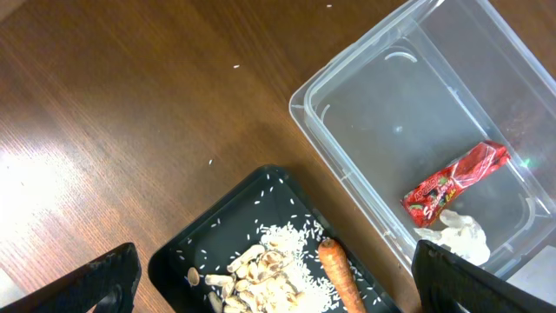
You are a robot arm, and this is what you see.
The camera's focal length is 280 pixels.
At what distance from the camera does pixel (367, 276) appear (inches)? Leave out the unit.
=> 13.2
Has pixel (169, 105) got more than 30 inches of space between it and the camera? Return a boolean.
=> False
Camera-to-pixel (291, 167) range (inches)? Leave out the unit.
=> 13.4
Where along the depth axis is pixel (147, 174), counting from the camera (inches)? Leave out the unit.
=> 13.2
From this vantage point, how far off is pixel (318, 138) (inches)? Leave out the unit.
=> 13.4
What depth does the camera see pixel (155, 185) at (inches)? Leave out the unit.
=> 13.2
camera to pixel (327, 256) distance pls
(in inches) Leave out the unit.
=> 12.2
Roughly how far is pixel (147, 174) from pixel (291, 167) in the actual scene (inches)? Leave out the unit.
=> 6.8
